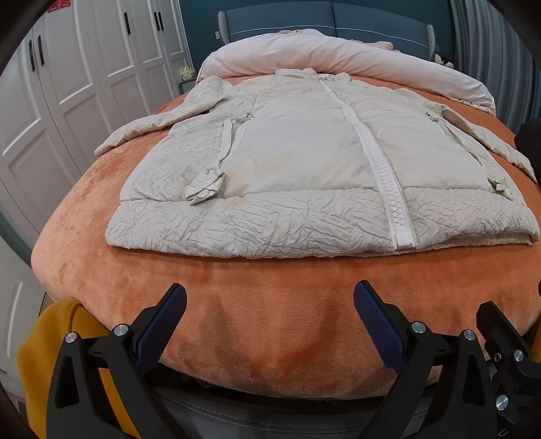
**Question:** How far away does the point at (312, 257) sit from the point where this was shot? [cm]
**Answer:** About 16.2 centimeters.

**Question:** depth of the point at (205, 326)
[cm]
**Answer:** 13.5 centimeters or so.

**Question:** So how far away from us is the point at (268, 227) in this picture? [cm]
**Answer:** The point at (268, 227) sits about 15.4 centimeters away.

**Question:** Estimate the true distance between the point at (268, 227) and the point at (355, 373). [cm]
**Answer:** Best guess: 12.1 centimeters.

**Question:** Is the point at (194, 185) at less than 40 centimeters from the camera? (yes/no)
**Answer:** Yes.

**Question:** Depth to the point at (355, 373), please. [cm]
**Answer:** About 10.0 centimeters.

